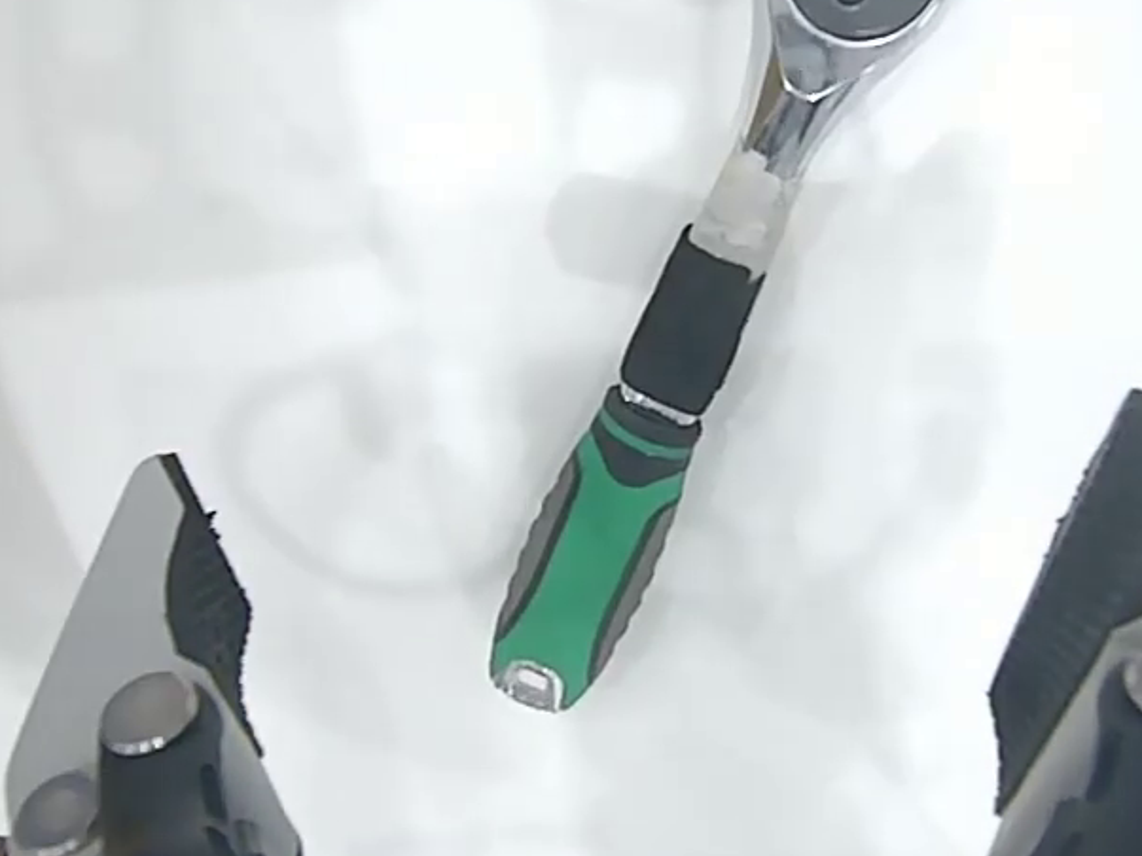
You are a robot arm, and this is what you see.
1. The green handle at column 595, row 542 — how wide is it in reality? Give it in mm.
27 millimeters.
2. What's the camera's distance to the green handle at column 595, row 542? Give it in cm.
19.7 centimeters.
